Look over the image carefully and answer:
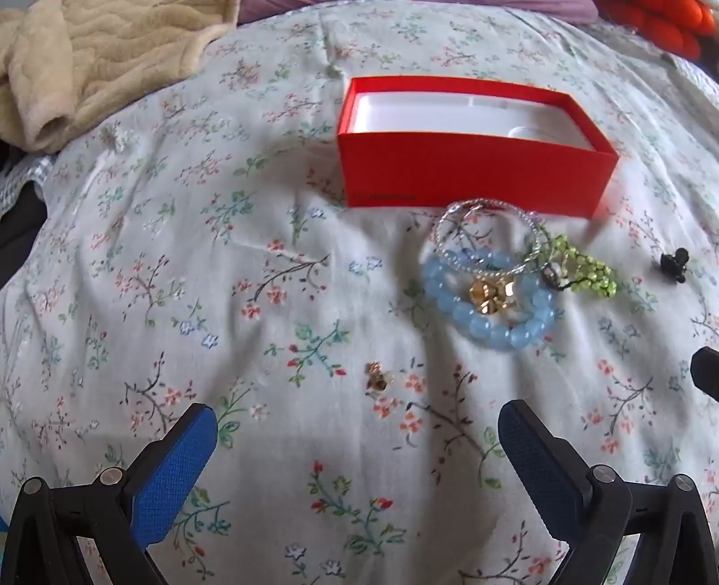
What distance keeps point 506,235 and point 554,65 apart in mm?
383

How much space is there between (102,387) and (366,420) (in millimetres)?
179

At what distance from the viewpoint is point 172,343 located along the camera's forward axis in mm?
175

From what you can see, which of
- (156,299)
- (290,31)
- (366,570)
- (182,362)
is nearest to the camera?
(366,570)

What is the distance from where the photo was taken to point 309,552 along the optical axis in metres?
0.11

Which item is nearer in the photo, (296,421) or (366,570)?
(366,570)

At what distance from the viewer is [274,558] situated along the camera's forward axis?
0.363 feet

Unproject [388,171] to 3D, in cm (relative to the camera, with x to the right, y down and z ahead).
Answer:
(1.7, -7.7, 18.3)

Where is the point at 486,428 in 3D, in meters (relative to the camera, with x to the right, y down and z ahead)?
(0.059, 0.059, 0.135)

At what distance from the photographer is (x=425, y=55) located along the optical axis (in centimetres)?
33.0

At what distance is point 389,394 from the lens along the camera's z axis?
0.15m

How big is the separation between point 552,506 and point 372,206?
19.0cm

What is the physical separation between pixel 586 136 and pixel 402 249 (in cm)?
16.7

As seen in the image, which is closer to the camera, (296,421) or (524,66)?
(296,421)

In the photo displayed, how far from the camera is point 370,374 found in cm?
15.6

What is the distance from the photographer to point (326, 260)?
0.19 meters

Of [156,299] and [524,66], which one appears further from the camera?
[524,66]

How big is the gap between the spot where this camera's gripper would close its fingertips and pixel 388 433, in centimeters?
3.0

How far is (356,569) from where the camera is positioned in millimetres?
107

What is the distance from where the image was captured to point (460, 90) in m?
0.20

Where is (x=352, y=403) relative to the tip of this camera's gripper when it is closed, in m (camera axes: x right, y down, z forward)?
(-0.003, 0.014, 0.018)

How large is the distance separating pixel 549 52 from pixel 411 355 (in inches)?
20.50

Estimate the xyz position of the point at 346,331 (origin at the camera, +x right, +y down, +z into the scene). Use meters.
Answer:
(-0.007, 0.016, 0.169)

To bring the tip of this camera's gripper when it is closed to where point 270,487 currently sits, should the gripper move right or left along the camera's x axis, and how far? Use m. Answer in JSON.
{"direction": "left", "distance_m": 0.041}

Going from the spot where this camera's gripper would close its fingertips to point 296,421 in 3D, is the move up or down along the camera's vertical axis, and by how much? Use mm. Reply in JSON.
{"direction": "down", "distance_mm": 22}

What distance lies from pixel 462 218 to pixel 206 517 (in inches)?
8.87

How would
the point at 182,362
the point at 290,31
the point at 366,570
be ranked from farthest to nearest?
the point at 290,31, the point at 182,362, the point at 366,570
